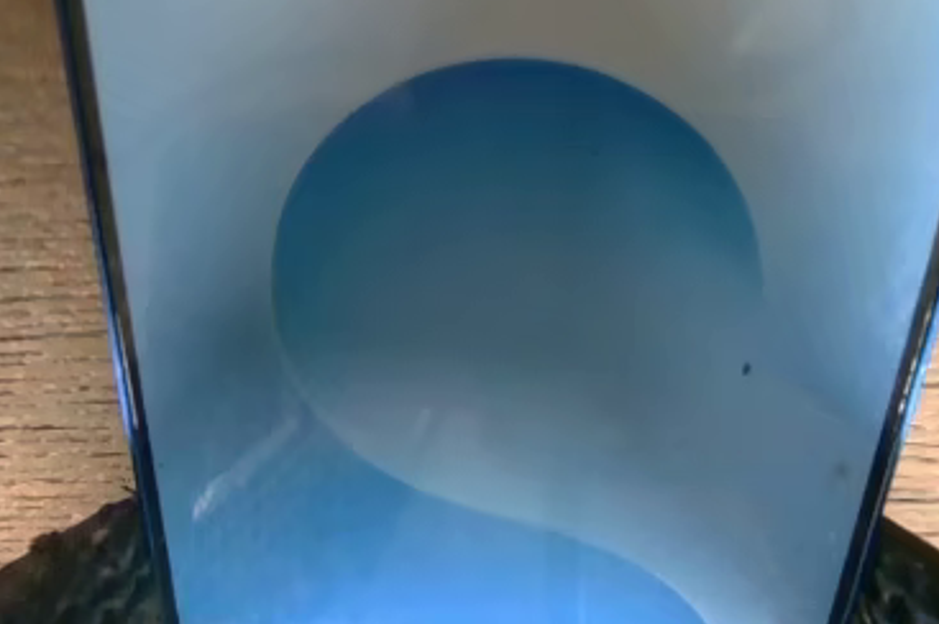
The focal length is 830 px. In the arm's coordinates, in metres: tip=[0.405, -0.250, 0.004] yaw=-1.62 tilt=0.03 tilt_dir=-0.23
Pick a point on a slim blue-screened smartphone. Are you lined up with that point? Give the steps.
Slim blue-screened smartphone: pixel (543, 60)
Going straight down, the gripper lands at: (510, 550)
Error right in the picture: about 0.002 m
Error up in the picture: about 0.056 m
Picture right, in the arm's axes = (cos(yaw), sin(yaw)) = (cos(-1.62), sin(-1.62)) = (-0.049, -0.999)
Picture up, in the arm's axes = (-sin(yaw), cos(yaw)) = (0.999, -0.049)
Move = error right * picture right + error up * picture up = 0.002 * (-0.049, -0.999) + 0.056 * (0.999, -0.049) = (0.056, -0.005) m
Goal = tip + move = (0.405, -0.250) + (0.056, -0.005) = (0.461, -0.255) m
Distance to move = sqrt(0.056^2 + (-0.005)^2) = 0.056 m
Lined up (within 0.02 m)? 0.056 >= 0.02, so no
